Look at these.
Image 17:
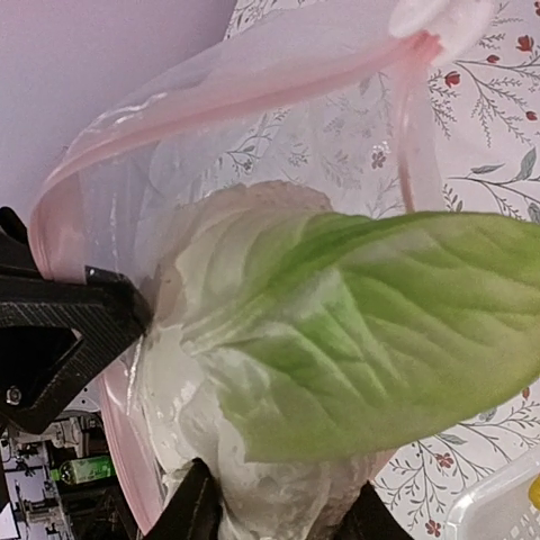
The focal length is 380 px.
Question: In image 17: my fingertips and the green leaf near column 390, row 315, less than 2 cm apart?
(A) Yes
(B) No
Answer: B

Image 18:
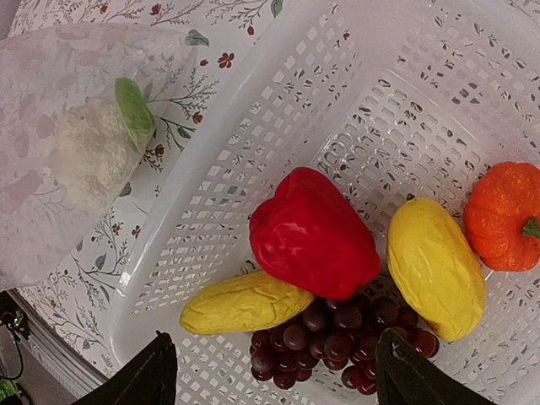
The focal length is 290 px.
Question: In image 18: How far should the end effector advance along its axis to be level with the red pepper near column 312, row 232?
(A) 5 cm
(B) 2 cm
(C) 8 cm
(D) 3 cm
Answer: C

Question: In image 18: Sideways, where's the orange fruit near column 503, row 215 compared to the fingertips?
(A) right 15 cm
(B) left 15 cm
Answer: A

